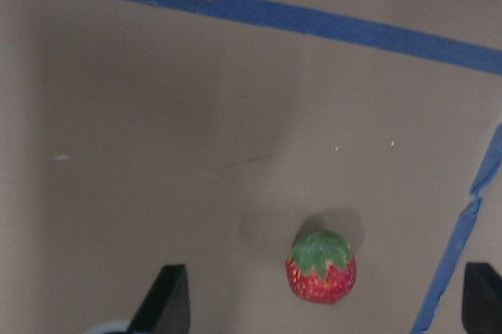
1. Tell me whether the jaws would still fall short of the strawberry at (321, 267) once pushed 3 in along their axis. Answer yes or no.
no
